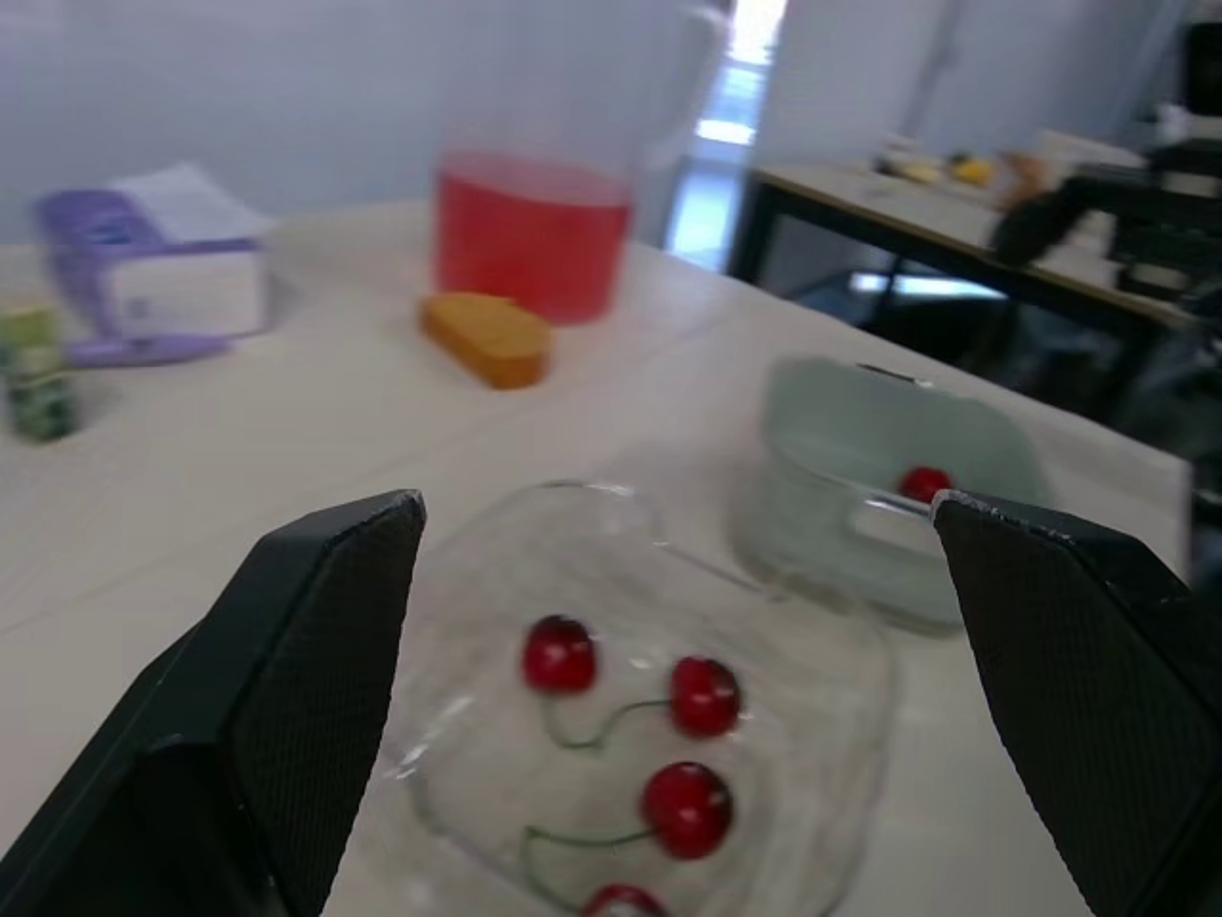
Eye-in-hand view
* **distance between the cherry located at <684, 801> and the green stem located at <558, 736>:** 0.058 m.
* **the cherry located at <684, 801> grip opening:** 0.030 m.
